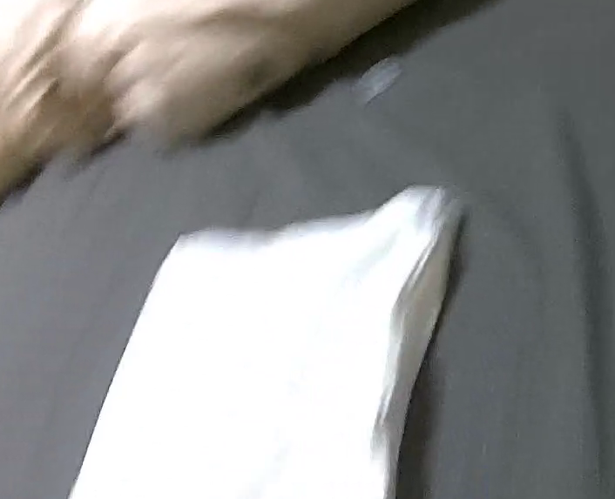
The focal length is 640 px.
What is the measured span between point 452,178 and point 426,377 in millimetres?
138

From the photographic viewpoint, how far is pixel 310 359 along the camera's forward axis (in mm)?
299

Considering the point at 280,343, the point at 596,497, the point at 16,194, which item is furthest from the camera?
the point at 16,194

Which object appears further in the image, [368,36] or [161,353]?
[368,36]

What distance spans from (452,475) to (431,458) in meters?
0.01

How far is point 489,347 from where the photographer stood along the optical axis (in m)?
0.27

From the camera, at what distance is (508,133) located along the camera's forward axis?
0.38m

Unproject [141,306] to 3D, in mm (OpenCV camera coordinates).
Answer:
(-109, 35, 420)

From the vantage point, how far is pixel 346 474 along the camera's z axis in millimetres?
242

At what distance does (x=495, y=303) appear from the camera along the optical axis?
29.0cm

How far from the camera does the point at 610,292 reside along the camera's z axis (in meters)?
0.26

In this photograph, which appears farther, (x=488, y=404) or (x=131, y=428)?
(x=131, y=428)

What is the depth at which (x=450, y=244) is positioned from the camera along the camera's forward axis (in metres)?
0.33

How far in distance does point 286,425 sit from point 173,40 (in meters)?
0.34

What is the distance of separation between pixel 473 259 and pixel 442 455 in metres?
0.11

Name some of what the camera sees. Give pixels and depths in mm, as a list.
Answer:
- white shirt (278,403): 290 mm

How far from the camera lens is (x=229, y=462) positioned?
27.8cm

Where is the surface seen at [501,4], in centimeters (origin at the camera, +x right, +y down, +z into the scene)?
(16.0, -21.5, 51.8)
